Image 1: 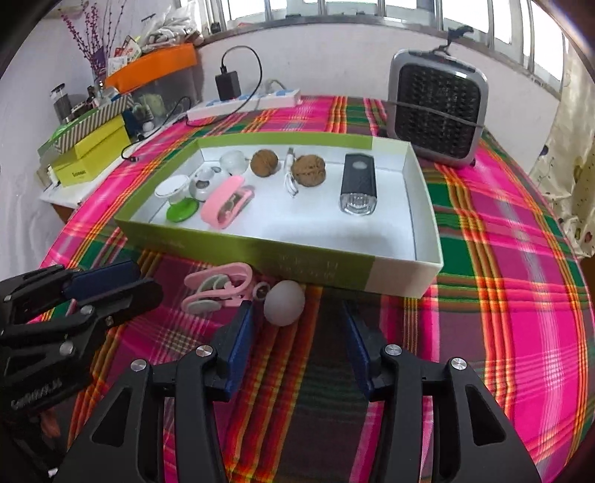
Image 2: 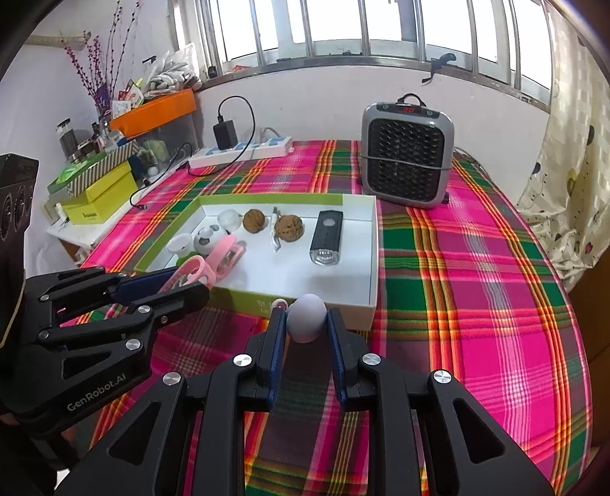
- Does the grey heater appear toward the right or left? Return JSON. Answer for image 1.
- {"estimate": "right"}
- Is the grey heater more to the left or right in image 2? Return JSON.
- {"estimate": "right"}
